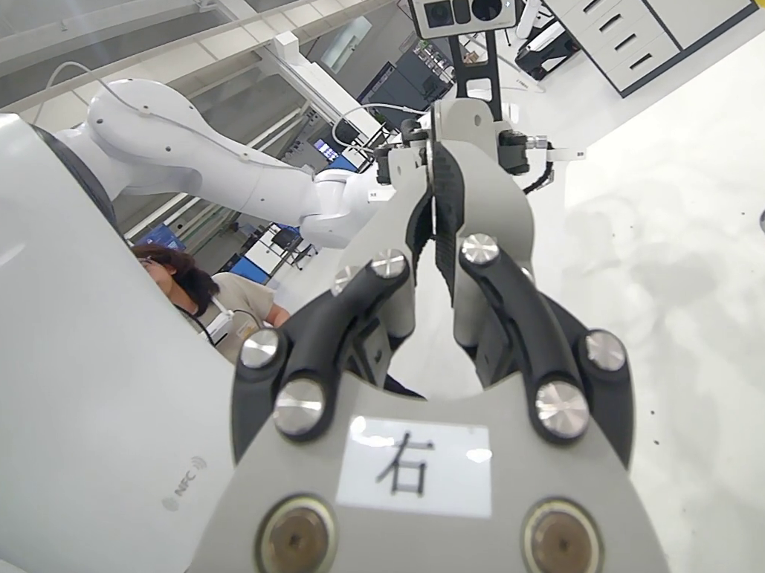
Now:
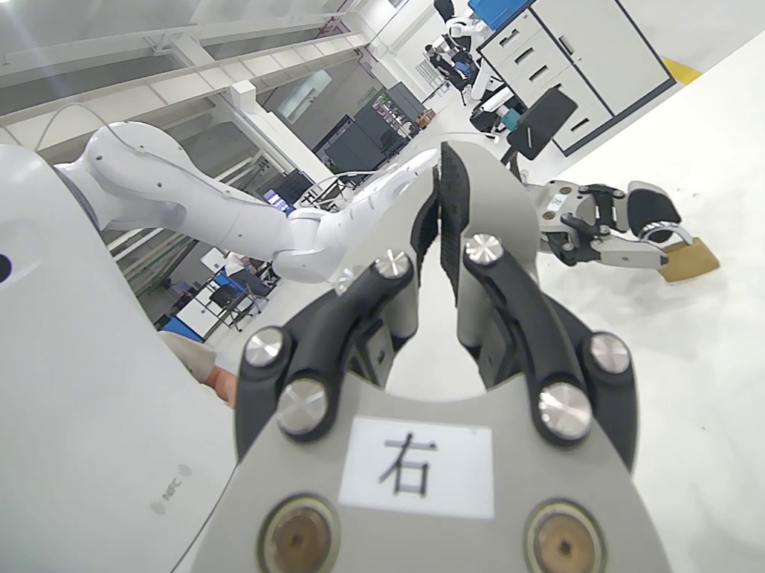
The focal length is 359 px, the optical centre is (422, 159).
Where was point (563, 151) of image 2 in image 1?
[620, 92]
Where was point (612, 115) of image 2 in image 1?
[680, 49]
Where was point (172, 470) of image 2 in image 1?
[186, 462]
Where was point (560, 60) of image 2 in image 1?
out of view
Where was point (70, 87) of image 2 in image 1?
[122, 51]
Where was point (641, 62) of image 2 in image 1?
out of view
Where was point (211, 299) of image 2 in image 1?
[273, 241]
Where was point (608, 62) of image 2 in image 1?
out of view
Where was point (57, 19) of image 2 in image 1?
out of view
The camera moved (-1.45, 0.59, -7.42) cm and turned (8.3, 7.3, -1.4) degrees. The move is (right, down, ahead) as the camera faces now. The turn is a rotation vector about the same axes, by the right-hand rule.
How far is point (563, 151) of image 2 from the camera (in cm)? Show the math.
Match in image 1: (620, 92)
Lens distortion: small
With the camera's turn undone = (620, 92) rotated by (-8.3, -7.3, 1.4) degrees = (562, 151)
Disparity in x = 562 - 563 = -1 px, too small to triangulate
Depth by eye ≈ 236.1 cm
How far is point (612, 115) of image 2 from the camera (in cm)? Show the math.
Match in image 1: (680, 49)
Lens distortion: small
With the camera's turn undone = (680, 49) rotated by (-8.3, -7.3, 1.4) degrees = (611, 115)
Disparity in x = 611 - 612 = -1 px, too small to triangulate
Depth by eye ≈ 217.2 cm
